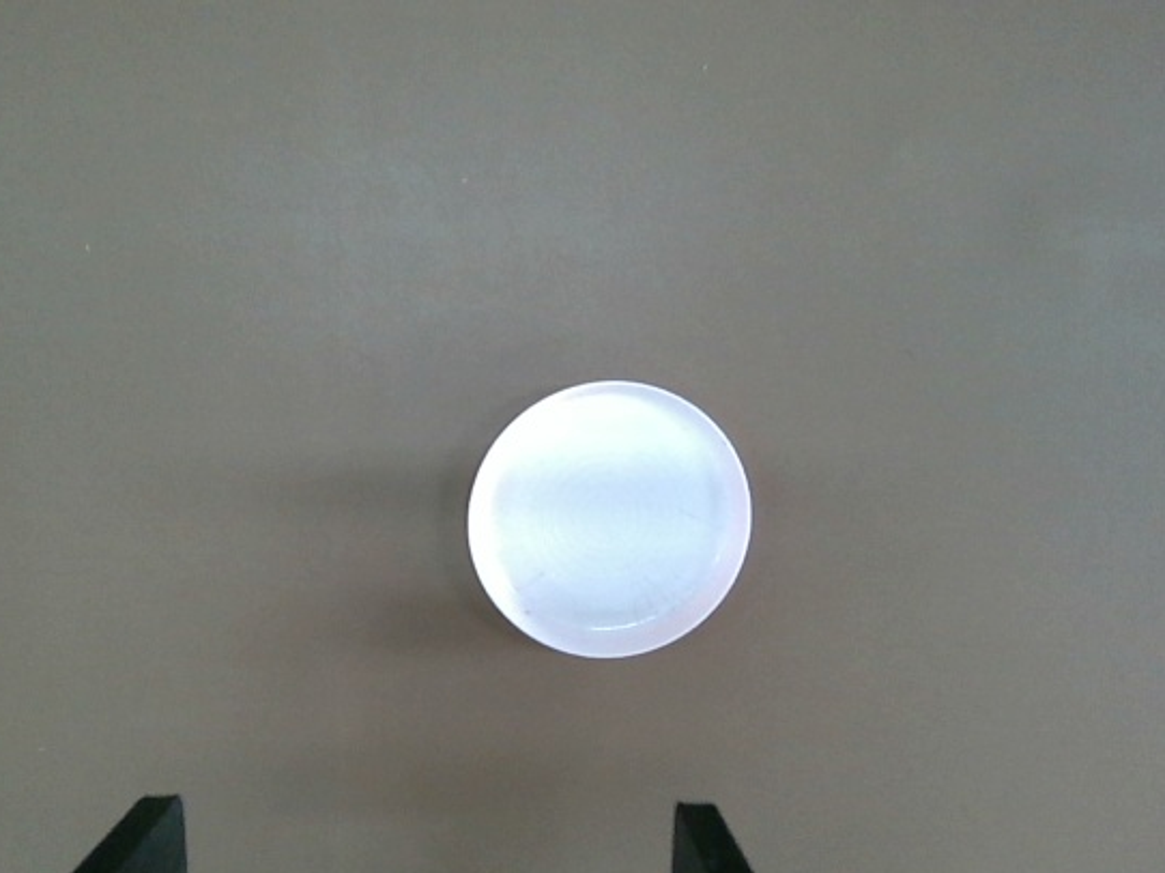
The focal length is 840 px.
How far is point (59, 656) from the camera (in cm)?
57.9
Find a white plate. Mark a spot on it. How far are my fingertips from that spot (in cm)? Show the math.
Where the fingertips would meet: at (436, 822), depth ≈ 16.4 cm
White plate: at (607, 514), depth ≈ 55.7 cm
Forward = object depth - fingertip depth = 55.7 - 16.4 = 39.3 cm
Right of the fingertips ≈ 8.8 cm
Down from the fingertips ≈ -6.3 cm
Straight-line distance = sqrt(forward^2 + right^2 + down^2) = sqrt(39.3^2 + 8.8^2 + (-6.3)^2) = 40.8 cm
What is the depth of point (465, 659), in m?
0.581
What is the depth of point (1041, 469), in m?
0.556
